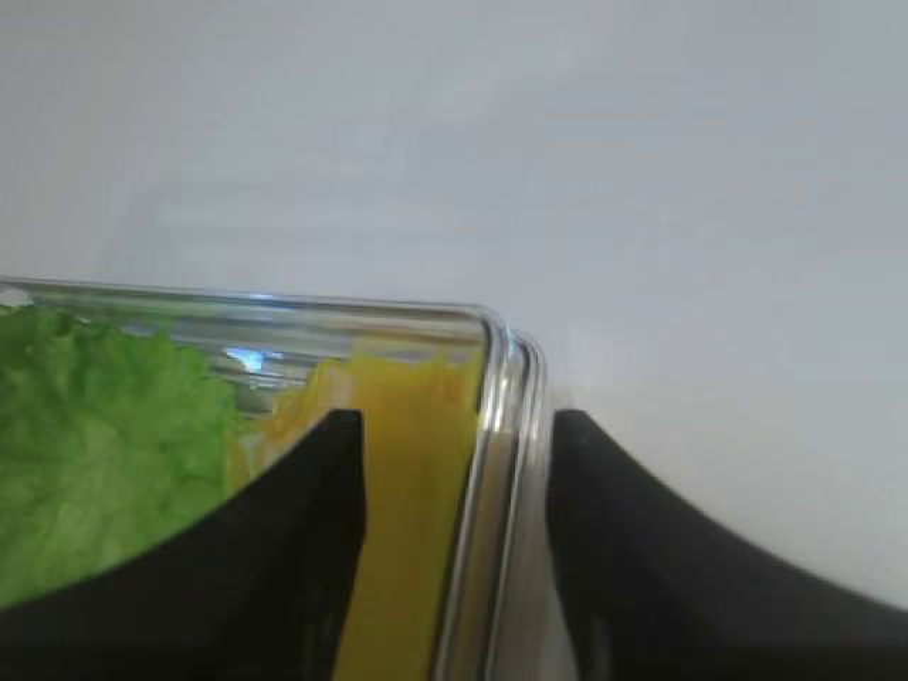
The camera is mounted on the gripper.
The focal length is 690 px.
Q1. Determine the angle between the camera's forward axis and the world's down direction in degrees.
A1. 29

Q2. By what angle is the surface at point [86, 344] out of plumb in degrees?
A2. 41

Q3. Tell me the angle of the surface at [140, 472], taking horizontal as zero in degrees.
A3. 7

